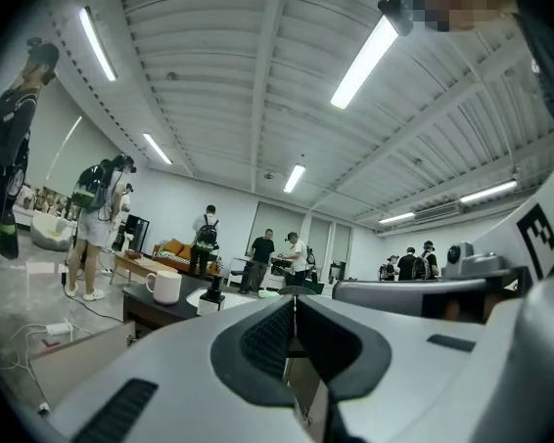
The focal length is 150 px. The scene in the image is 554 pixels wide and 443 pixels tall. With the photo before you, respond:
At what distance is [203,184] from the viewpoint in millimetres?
4241

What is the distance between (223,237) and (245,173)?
185.4 centimetres

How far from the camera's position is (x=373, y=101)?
4.133ft

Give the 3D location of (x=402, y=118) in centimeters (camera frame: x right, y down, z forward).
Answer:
(157.5, -134.5, 128.3)

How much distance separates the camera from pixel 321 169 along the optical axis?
289.3 centimetres

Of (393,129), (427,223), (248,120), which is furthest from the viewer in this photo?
(427,223)

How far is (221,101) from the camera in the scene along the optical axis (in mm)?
1780

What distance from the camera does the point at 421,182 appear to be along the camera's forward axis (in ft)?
7.086

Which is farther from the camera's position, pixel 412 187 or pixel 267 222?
pixel 267 222

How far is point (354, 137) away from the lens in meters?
1.888

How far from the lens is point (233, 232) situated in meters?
4.186

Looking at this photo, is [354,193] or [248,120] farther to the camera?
[354,193]

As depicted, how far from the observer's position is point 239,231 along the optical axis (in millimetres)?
4233

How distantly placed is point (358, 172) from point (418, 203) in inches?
83.36

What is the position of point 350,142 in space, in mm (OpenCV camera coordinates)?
(1139, -1261, 1998)

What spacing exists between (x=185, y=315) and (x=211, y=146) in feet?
10.957

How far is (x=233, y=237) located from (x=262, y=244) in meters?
1.081

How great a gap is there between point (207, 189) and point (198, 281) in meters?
4.052

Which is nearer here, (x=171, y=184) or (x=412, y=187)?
(x=412, y=187)

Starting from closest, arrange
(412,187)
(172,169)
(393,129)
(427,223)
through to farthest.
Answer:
(393,129) → (412,187) → (427,223) → (172,169)

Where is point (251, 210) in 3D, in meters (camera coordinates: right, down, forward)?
(-0.783, -0.325, 4.433)

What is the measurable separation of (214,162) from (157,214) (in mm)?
2309

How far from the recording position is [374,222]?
4.333 meters
